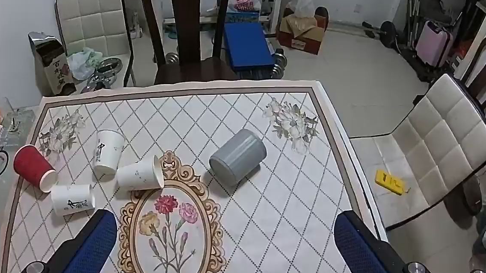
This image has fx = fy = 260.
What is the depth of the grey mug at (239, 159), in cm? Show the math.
Physical span ≈ 8.4 cm
Endpoints: (224, 143), (252, 174)
Span in pixels = √((252 - 224)² + (174 - 143)²) = 42 px
Depth = focal length · physical span / span in pixels = 260 · 8.4 / 42 = 52.0 cm
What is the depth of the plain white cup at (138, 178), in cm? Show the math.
Physical span ≈ 5.6 cm
Endpoints: (136, 162), (141, 190)
Span in pixels = √((141 - 136)² + (190 - 162)²) = 28 px
Depth = focal length · physical span / span in pixels = 260 · 5.6 / 28 = 52.0 cm
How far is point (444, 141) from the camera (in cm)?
75.0
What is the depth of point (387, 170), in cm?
93.2
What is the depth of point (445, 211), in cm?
119.5
